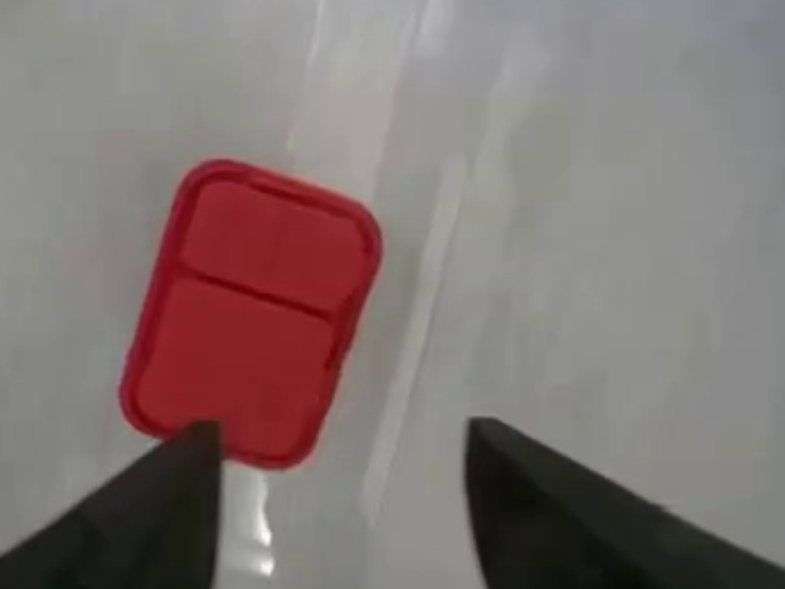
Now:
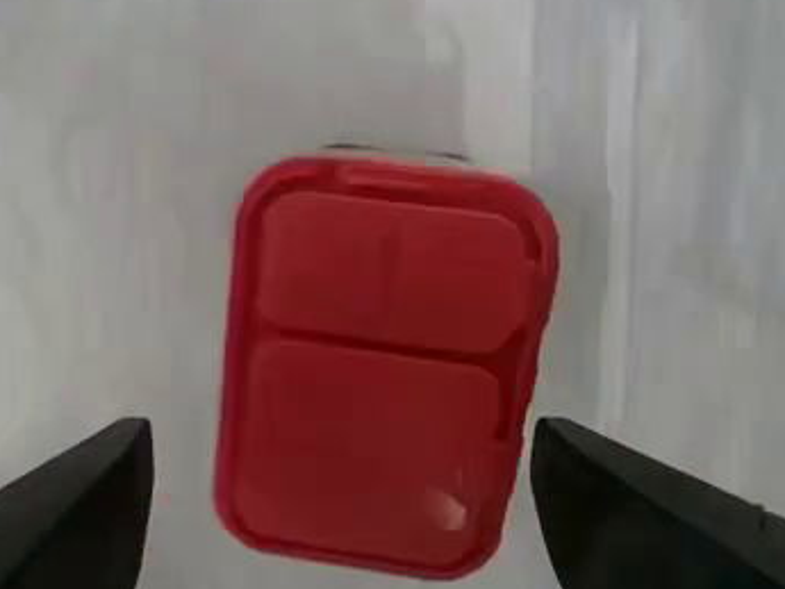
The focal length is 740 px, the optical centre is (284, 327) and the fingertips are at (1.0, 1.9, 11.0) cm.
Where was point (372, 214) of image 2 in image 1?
[270, 205]
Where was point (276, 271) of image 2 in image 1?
[199, 233]
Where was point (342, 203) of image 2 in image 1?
[252, 194]
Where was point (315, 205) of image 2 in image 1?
[233, 192]
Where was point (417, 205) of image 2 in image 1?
[298, 205]
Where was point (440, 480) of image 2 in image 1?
[284, 395]
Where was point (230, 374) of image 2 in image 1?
[152, 300]
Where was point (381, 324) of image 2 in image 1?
[263, 280]
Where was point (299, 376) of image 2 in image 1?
[203, 308]
